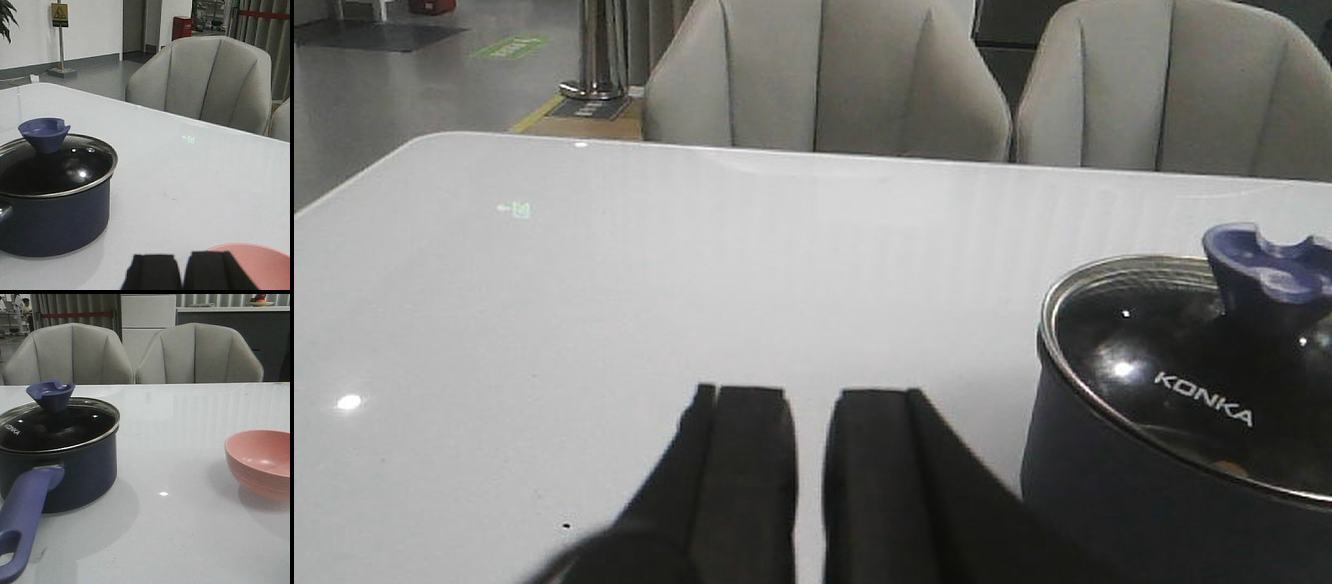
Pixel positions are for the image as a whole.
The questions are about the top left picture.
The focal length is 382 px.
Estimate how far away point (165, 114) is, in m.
1.00
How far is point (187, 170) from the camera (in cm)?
71.4
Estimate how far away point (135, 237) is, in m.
0.51
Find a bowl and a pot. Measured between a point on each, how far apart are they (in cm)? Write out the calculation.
Bowl: at (285, 287), depth: about 39.7 cm
Pot: at (52, 221), depth: about 42.4 cm
Gap across the image: about 25.7 cm
Depth gap = 42.4 - 39.7 = 2.7 cm
Distance = sqrt(gap across the image^2 + depth gap^2) = sqrt(25.7^2 + 2.7^2) = 25.8 cm
